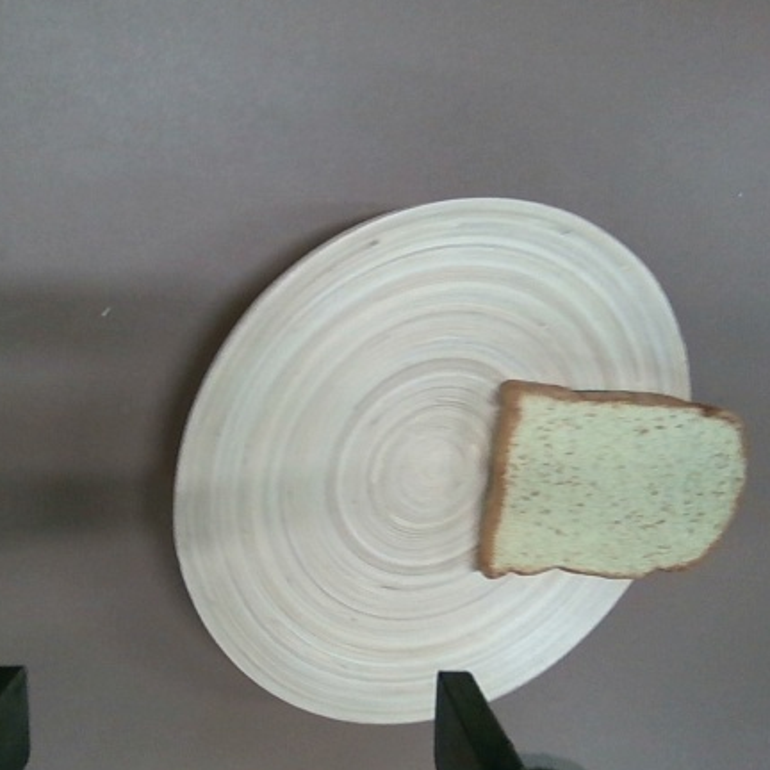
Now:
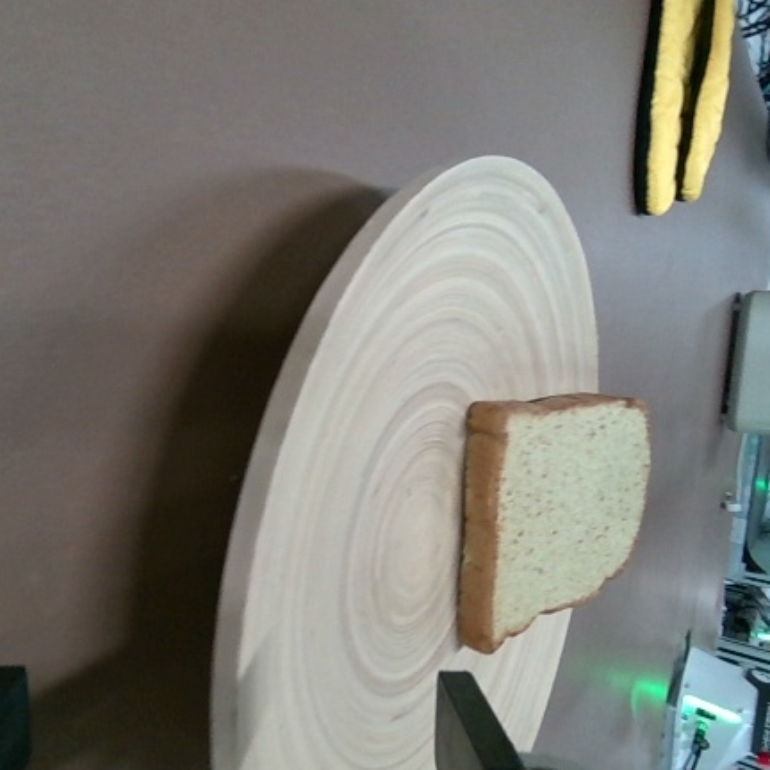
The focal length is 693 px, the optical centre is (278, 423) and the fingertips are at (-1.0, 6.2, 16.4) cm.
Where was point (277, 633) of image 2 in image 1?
[244, 476]
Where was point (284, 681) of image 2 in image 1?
[252, 507]
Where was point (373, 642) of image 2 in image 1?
[365, 525]
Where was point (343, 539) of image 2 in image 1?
[332, 444]
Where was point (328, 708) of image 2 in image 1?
[304, 546]
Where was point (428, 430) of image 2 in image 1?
[443, 391]
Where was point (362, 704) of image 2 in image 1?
[345, 561]
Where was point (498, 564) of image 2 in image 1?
[503, 510]
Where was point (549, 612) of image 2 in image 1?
[571, 571]
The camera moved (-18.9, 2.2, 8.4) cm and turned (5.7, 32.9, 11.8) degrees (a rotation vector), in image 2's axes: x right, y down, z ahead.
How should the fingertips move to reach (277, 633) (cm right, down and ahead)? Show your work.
Match in image 1: (244, 476)
Lens distortion: small
Corrected for the turn = (244, 476) rotated by (-5.7, -32.9, -11.8) degrees = (-196, 624)
Shift in x = -196 - 277 = -473 px
Pixels from centre = -196 - 278 = -474 px
Depth = (focal length * move right - pixels from centre * move ahead) / shift = (693 * (-18.9) - (-474) * 8.4) / (-473) = (-13097.7 - (-3981.6)) / (-473) = -9116.1 / (-473) = 19.3 cm
Right of the camera = (x - centre x) * depth / focal length = (277 - 278) * 19.3 / 693 = 0.0 cm
Down from the camera = (y - centre y) * depth / focal length = (633 - 423) * 19.3 / 693 = 5.8 cm
Offset = (right, down, depth) - fingertips = (0.0, 5.8, 19.3) - (-1.0, 6.2, 16.4) = (1.0, -0.4, 2.9) cm
If I closed now, would that point be between the fingertips? no
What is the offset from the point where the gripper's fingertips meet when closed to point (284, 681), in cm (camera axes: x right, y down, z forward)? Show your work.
Match in image 1: (252, 507)
Lens distortion: small
Corrected for the turn = (252, 507) rotated by (-5.7, -32.9, -11.8) degrees = (-177, 658)
Shift in x = -177 - 284 = -461 px
Pixels from centre = -177 - 278 = -455 px
Depth = (focal length * move right - pixels from centre * move ahead) / shift = (693 * (-18.9) - (-455) * 8.4) / (-461) = (-13097.7 - (-3822)) / (-461) = -9275.7 / (-461) = 20.1 cm
Right of the camera = (x - centre x) * depth / focal length = (284 - 278) * 20.1 / 693 = 0.2 cm
Down from the camera = (y - centre y) * depth / focal length = (681 - 423) * 20.1 / 693 = 7.5 cm
Offset = (right, down, depth) - fingertips = (0.2, 7.5, 20.1) - (-1.0, 6.2, 16.4) = (1.2, 1.3, 3.7) cm
If I closed now, would that point be between the fingertips? no
